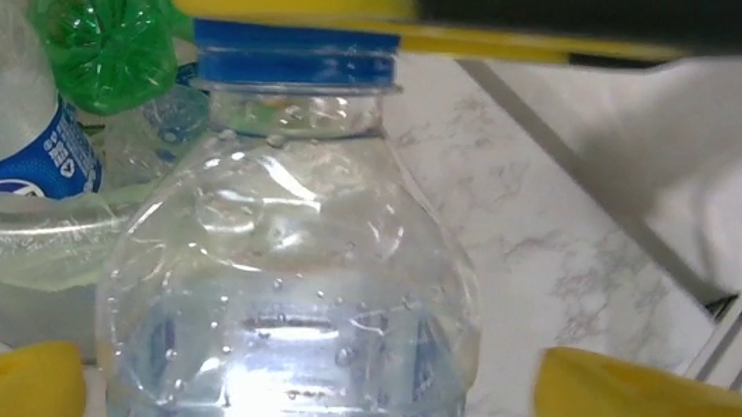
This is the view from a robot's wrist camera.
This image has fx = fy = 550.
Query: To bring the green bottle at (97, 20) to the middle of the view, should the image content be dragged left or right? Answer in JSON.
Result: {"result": "right"}
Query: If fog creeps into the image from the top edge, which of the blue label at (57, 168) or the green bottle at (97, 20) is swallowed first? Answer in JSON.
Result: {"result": "the green bottle"}
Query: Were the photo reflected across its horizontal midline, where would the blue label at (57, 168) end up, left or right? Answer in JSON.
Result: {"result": "left"}
